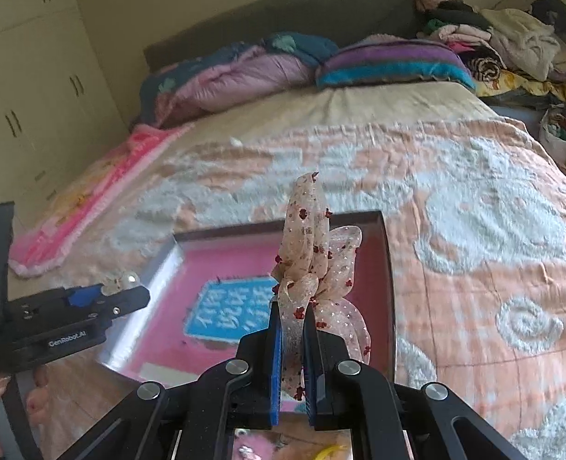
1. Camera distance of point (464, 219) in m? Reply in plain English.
That's 0.312 meters.
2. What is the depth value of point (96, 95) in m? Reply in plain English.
That's 2.149 meters.
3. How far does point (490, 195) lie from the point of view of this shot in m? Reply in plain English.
Looks like 0.329 meters.
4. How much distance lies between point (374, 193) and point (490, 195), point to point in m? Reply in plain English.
Best guess: 0.181 meters.
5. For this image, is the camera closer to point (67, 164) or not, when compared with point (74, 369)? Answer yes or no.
no
